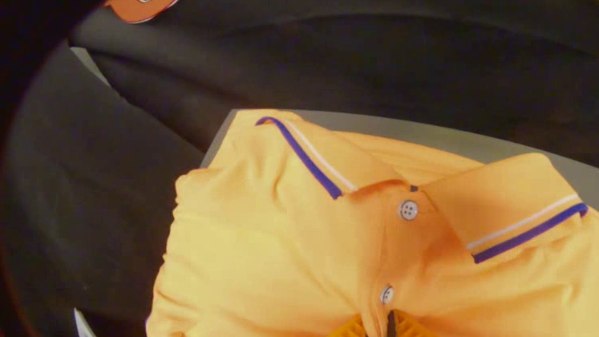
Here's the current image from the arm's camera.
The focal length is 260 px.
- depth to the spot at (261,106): 76.6 cm
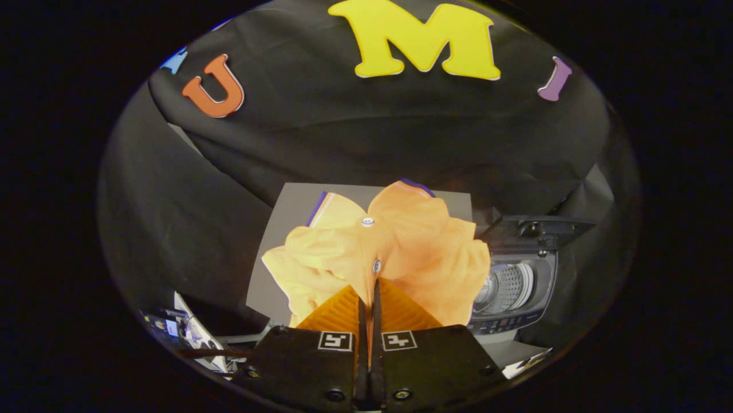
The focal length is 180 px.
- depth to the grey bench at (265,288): 25.1 cm
